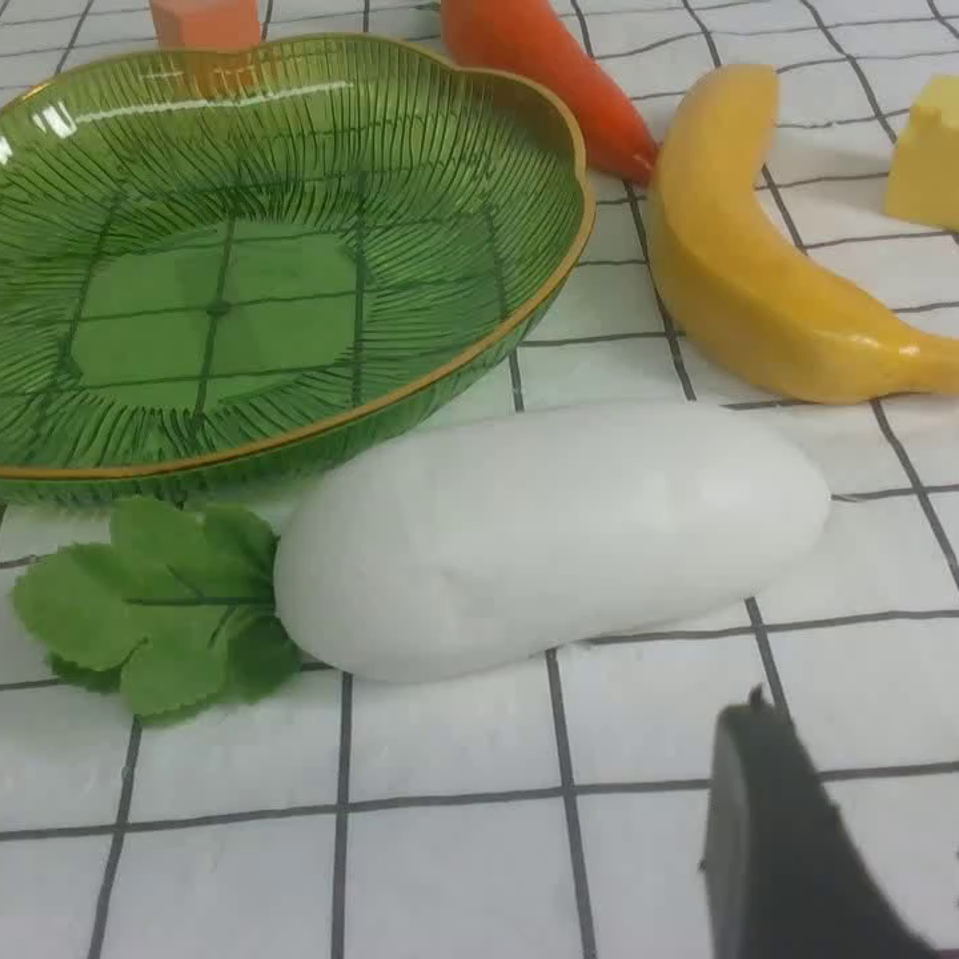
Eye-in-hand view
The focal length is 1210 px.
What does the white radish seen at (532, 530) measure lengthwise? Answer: Around 12 cm, longest side.
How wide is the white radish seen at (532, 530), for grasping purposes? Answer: Approximately 5 cm.
